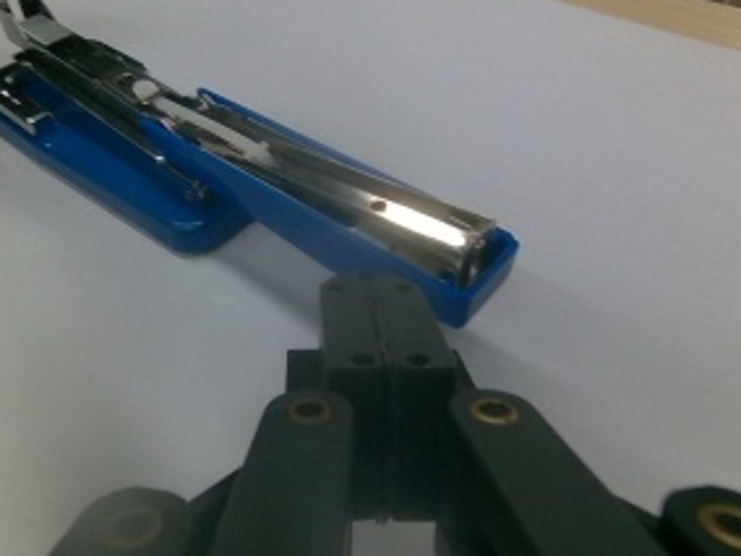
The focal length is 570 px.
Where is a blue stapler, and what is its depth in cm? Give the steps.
Pixel: (194, 165)
Endpoints: (197, 252), (262, 118)
Apparent span = sqrt((262 - 197)^2 + (252 - 118)^2) = 149 px
Actual span: about 4.5 cm
Depth = focal length * actual span / apparent span = 570 * 4.5 / 149 = 17.2 cm
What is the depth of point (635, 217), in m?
0.18
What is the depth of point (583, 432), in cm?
13.4
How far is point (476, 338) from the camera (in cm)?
15.4
